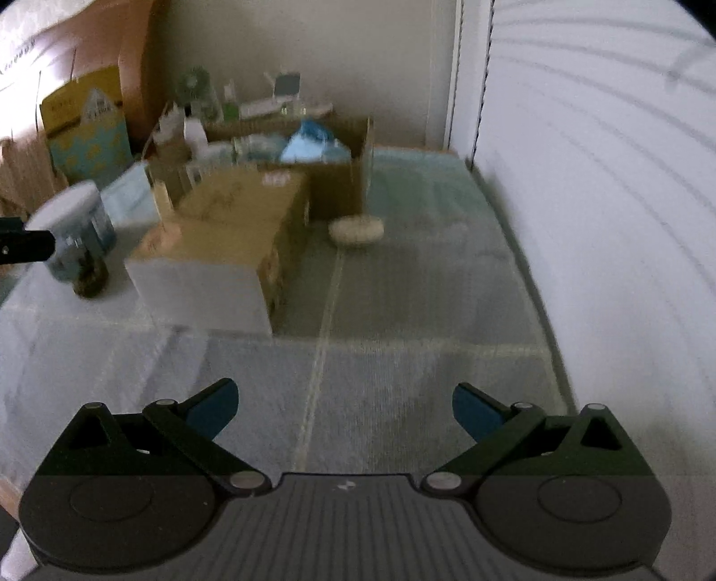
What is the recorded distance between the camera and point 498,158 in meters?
0.342

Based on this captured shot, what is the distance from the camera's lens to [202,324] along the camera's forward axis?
20.3 cm

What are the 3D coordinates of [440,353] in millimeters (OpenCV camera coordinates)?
(56, 28, 196)

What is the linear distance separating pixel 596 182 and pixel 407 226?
0.167 meters

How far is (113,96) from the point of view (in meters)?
0.598

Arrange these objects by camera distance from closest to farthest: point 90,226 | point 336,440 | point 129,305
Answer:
point 336,440, point 129,305, point 90,226

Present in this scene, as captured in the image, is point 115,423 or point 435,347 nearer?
point 115,423

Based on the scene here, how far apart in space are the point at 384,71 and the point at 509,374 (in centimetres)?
90.9

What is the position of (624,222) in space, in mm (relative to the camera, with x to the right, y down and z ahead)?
(153, -47, 133)

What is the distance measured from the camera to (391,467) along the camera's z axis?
149 millimetres

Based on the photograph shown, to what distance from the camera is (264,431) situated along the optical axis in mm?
163

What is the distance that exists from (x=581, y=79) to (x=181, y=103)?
949 mm

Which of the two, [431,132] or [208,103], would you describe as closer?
[208,103]

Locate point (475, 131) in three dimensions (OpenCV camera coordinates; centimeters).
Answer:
(19.2, -26.5, 42.6)

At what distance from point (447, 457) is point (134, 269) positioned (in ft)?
0.688

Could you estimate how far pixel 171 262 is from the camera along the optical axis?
0.171 meters

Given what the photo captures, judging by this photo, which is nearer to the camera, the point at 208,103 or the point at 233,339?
the point at 233,339

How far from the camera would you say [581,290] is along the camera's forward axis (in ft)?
0.596

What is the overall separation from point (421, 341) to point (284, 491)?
16.1 cm

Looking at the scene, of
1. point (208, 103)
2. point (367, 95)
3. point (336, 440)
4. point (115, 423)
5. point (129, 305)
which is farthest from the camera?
point (367, 95)

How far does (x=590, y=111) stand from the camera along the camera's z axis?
148mm

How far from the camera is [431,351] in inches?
7.76

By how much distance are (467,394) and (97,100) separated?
102.0cm
